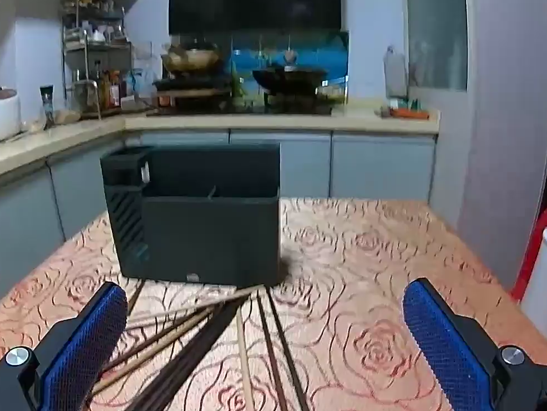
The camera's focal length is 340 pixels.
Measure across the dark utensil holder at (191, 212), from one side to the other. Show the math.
True size ~ 16.4 cm
Opposite edges: (190, 146), (192, 281)
Size in the image = sqrt((192 - 190)**2 + (281 - 146)**2) = 135 px
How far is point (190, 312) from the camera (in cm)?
35.7
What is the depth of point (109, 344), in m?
0.092
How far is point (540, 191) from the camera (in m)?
0.825
